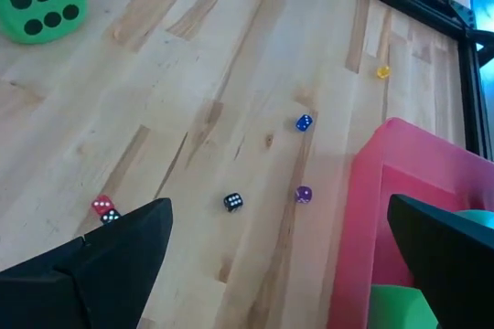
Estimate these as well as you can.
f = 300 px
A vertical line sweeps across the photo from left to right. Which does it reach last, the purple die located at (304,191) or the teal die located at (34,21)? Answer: the purple die
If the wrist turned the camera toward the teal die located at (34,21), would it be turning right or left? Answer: left
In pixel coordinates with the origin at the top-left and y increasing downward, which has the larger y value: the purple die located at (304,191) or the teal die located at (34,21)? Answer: the purple die
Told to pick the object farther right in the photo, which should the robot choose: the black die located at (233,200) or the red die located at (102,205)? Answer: the black die
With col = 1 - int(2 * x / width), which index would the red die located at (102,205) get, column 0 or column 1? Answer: column 1
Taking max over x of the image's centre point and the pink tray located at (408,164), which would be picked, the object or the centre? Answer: the object
